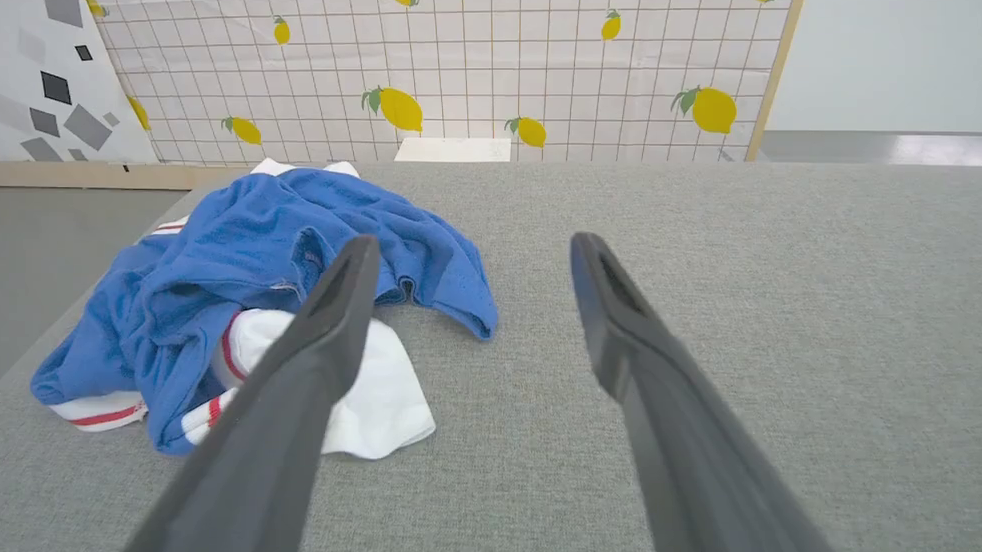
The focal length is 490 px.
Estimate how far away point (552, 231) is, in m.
0.347
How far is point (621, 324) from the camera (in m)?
0.083
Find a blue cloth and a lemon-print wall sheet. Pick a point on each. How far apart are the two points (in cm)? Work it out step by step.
Blue cloth: at (268, 231), depth ~ 30.9 cm
Lemon-print wall sheet: at (539, 9), depth ~ 82.6 cm
Difference across the image ~ 44.3 cm
Depth difference = 82.6 - 30.9 = 51.7 cm
Distance = sqrt(difference across the image**2 + depth difference**2) = sqrt(44.3**2 + 51.7**2) = 68.1 cm
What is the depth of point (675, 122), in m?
0.911
